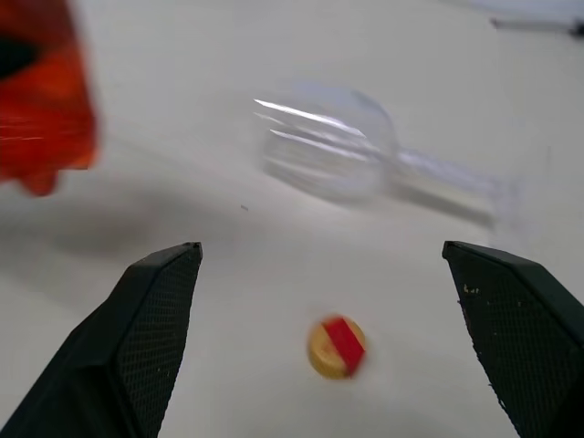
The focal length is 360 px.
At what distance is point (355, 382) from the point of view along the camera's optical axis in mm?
183

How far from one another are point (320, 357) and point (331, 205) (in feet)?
0.394

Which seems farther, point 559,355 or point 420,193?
point 420,193

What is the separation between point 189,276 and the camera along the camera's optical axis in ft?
0.308

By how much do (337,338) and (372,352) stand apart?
24 millimetres

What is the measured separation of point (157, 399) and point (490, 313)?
0.073m

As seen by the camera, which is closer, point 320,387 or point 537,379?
point 537,379

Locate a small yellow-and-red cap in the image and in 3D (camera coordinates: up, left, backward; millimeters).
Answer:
(337,347), at (-65, -26, -182)

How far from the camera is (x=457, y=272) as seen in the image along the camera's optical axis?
3.79 inches

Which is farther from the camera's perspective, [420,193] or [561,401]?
[420,193]

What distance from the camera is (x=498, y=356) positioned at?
0.255 feet

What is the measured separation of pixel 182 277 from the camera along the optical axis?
0.290ft

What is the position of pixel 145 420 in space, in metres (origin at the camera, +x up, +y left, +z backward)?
(-0.037, 0.026, -0.065)

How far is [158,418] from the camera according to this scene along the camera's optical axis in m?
0.071

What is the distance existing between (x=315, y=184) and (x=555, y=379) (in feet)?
0.742

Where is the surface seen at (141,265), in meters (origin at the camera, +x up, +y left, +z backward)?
(-0.010, 0.031, -0.078)

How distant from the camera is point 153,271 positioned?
7.5cm

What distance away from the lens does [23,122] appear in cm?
15.1
